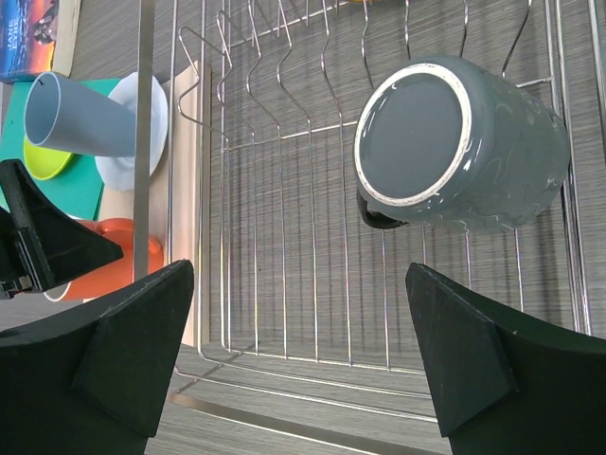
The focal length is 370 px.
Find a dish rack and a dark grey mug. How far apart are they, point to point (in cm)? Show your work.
Dish rack: at (301, 284), depth ≈ 34.1 cm
Dark grey mug: at (457, 149), depth ≈ 16.3 cm
Gap in the image plane ≈ 11.2 cm
Depth gap = 34.1 - 16.3 = 17.8 cm
Distance = sqrt(gap in the image plane^2 + depth gap^2) = sqrt(11.2^2 + 17.8^2) = 21.0 cm
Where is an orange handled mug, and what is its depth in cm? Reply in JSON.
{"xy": [115, 275], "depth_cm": 37.0}
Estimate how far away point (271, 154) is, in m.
0.370
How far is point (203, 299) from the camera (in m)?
0.388
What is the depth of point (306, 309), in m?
0.337
